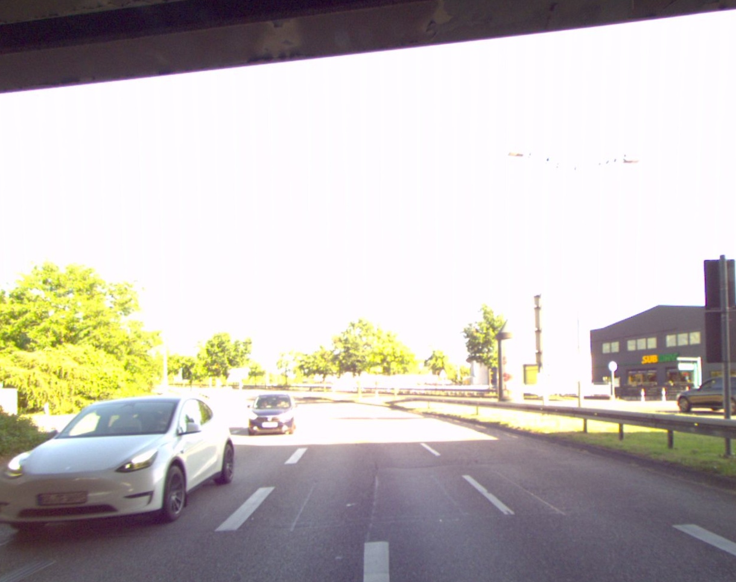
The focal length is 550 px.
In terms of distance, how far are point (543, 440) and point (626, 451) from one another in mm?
3704

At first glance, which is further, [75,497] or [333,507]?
[333,507]

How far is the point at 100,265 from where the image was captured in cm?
6105

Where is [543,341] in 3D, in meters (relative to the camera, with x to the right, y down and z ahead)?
(7.77, 2.21, 23.26)

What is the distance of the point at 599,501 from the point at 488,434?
10.5 metres

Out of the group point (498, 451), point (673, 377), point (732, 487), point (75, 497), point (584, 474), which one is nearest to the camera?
point (75, 497)

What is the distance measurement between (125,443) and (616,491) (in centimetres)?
724

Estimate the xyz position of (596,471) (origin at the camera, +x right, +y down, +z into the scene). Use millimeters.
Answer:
(4305, 3338, 9518)

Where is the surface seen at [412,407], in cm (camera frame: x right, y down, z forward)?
(333, 822, 3776)

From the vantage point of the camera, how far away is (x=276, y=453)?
15.1m

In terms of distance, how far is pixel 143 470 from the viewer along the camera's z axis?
21.3ft

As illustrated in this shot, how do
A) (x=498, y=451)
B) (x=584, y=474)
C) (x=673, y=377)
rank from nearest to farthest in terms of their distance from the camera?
(x=584, y=474), (x=498, y=451), (x=673, y=377)

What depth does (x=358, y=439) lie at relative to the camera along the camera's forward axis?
18.0 m

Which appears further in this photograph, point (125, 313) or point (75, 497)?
point (125, 313)

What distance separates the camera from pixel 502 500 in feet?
24.4

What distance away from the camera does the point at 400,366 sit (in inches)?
1972

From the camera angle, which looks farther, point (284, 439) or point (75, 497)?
point (284, 439)

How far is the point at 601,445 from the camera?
11.7 meters

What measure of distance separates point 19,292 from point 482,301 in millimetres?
44388

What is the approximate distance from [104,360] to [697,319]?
163ft

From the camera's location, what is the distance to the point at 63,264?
2373 inches

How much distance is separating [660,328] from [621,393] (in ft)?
21.8

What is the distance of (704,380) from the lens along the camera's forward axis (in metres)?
42.7
